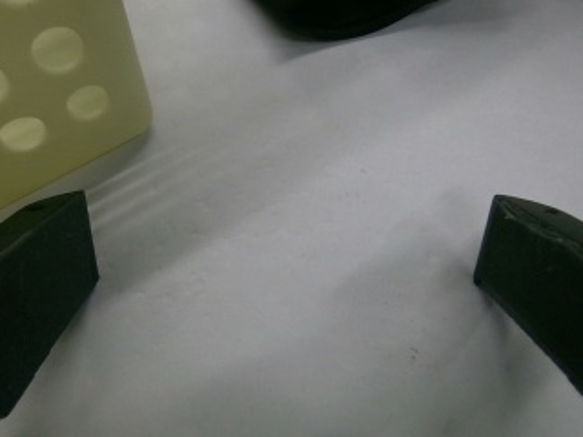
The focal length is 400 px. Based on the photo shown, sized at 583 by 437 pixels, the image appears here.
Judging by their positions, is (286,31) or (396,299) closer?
(396,299)

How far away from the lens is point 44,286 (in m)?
0.067

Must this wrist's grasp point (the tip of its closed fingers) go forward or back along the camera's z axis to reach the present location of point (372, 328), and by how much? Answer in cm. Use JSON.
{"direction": "back", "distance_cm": 1.8}

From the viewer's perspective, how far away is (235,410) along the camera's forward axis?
84 mm

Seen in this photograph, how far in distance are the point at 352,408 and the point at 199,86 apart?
0.096 metres

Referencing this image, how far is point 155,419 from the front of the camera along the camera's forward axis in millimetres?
82

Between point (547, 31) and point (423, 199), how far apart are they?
0.274 feet

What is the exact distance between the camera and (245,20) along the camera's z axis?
0.426 ft

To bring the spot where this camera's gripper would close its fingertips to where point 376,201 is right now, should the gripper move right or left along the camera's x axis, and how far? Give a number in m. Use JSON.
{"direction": "right", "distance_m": 0.021}

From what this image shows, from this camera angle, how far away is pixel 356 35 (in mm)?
132

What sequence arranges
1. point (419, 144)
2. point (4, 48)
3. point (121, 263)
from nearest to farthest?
1. point (4, 48)
2. point (121, 263)
3. point (419, 144)

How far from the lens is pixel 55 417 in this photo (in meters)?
0.080

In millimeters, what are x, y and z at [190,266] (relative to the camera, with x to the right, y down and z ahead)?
(-25, 12, 96)

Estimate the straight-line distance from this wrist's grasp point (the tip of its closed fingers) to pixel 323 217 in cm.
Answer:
1.1

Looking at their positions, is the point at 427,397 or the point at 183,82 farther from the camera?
the point at 183,82

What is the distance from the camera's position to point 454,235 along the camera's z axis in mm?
105

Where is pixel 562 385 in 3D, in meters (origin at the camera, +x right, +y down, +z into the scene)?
(0.060, 0.037, 0.093)

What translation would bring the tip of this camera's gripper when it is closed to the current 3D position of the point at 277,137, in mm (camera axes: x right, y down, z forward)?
(-5, -25, 1)

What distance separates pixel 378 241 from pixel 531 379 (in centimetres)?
4.5

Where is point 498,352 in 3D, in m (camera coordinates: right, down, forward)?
(0.047, 0.031, 0.095)

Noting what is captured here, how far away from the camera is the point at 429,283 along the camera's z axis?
0.099 m

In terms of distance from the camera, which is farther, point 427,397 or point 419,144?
point 419,144

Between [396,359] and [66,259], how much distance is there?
0.242ft

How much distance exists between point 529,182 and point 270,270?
76 millimetres

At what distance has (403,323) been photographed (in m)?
0.095

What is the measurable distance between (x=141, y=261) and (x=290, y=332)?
40 mm

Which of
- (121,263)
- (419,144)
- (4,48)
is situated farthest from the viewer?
(419,144)
